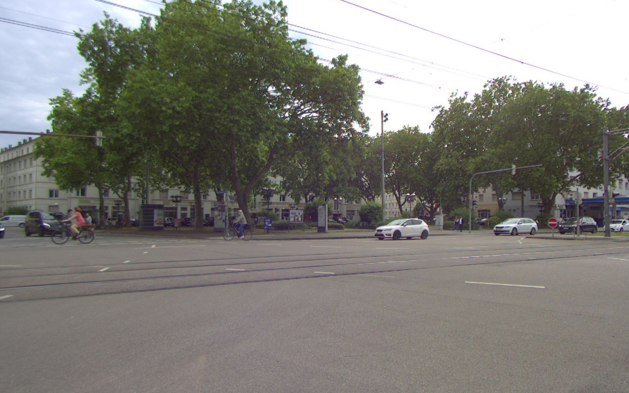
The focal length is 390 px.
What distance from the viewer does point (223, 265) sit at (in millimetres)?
9737

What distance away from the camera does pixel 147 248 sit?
15.2 m

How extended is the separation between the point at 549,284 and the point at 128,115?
88.8ft

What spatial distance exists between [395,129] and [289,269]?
229 feet

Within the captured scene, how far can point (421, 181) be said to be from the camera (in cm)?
6856

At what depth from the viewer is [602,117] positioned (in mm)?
48083

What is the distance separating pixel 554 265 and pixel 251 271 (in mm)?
7817

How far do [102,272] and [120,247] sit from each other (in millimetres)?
7383

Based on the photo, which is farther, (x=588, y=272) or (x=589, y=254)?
(x=589, y=254)

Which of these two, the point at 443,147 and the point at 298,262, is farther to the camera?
the point at 443,147

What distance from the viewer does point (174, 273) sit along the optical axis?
348 inches

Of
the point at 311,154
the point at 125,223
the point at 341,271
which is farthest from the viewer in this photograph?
the point at 125,223

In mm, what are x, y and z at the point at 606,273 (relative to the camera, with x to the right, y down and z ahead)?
(6685, 1703, 8545)

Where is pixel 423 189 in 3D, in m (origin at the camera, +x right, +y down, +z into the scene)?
(19.84, -1.19, 69.61)

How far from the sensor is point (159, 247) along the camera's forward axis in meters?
15.2

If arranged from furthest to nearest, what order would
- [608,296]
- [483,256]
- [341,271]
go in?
1. [483,256]
2. [341,271]
3. [608,296]

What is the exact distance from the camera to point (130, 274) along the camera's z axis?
27.9 ft

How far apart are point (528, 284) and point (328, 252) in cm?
681

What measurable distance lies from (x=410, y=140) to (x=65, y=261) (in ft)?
228

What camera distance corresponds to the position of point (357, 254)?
12.4m

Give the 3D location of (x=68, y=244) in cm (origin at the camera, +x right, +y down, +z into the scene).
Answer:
(-1061, 201, 1709)

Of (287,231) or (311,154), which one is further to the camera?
(311,154)

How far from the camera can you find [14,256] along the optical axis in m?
12.0
